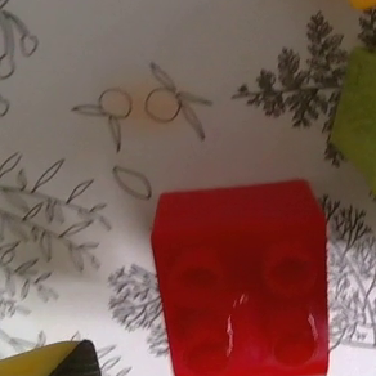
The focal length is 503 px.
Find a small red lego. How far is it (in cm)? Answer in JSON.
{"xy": [242, 282], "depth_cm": 9.1}
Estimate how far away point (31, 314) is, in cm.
11.4
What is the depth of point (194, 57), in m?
0.096
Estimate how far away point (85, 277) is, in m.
0.111
